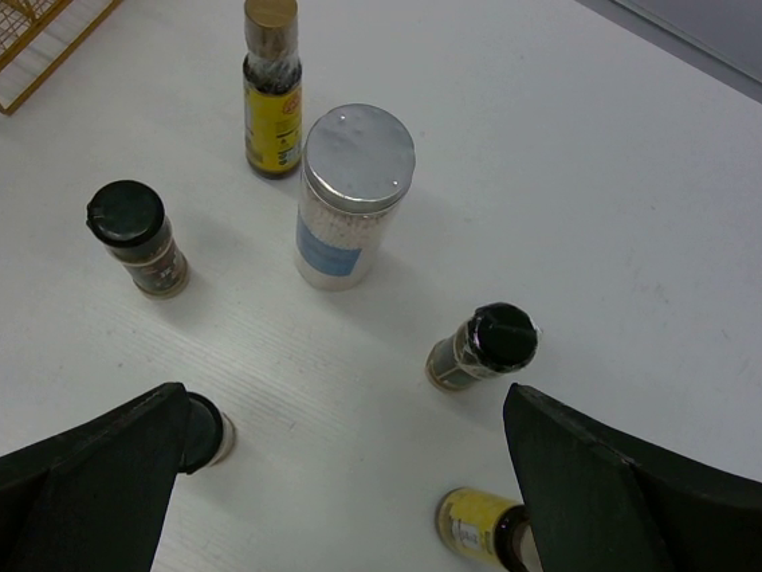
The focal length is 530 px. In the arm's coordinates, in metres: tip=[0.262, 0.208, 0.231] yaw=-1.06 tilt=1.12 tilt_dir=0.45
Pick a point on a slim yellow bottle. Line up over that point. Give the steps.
Slim yellow bottle: at (270, 101)
Where the gripper would land: (307, 434)
Gap right in the image ≈ -0.031 m
Gap up in the image ≈ 0.197 m
Image right, in the arm's axes = (cos(yaw), sin(yaw)) = (cos(-1.06), sin(-1.06)) = (0.489, -0.872)
Image up, in the arm's axes = (-sin(yaw), cos(yaw)) = (0.872, 0.489)
Move = gap right × image right + gap up × image up = -0.031 × (0.489, -0.872) + 0.197 × (0.872, 0.489) = (0.157, 0.123) m
New position = tip + move = (0.262, 0.208) + (0.157, 0.123) = (0.419, 0.331) m
Distance to move = √(0.157² + 0.123²) = 0.199 m
Lined up to begin with (within 0.02 m)? 0.199 ≥ 0.02, so no
